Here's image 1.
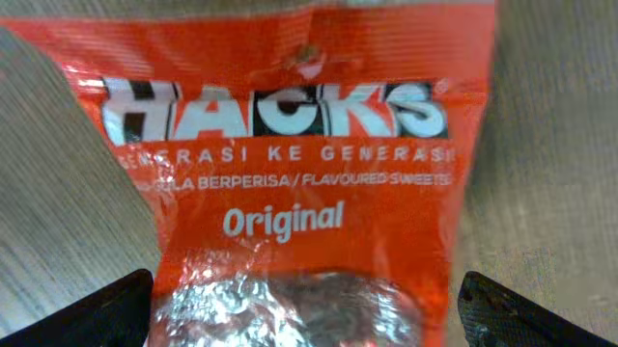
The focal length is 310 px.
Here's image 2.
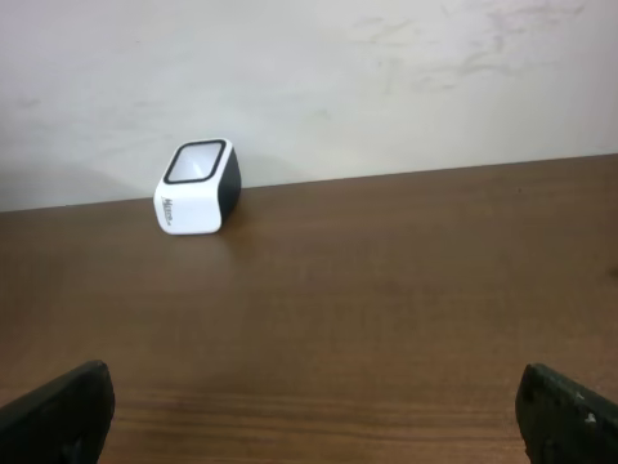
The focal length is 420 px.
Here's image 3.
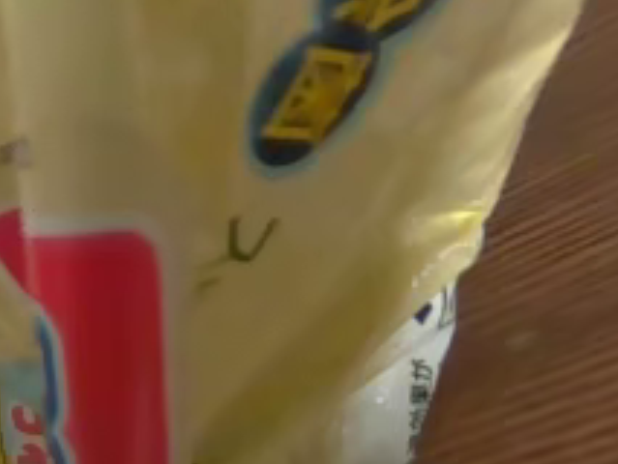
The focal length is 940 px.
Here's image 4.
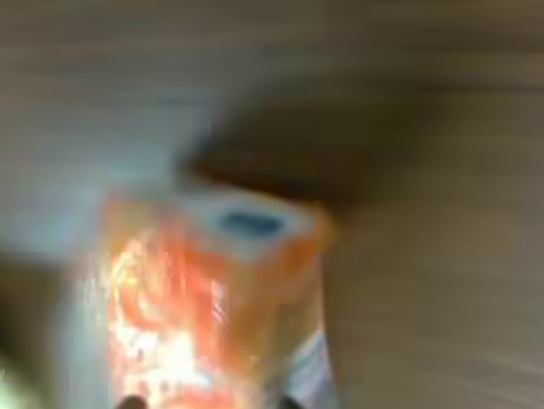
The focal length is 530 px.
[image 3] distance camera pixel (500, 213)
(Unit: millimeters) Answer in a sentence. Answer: It's 198 mm away.
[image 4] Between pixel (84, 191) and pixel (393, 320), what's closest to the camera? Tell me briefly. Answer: Pixel (393, 320), it seems.
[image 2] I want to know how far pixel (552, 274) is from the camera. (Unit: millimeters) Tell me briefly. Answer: Maybe 368 mm.
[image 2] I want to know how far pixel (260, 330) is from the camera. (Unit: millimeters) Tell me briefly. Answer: About 367 mm.
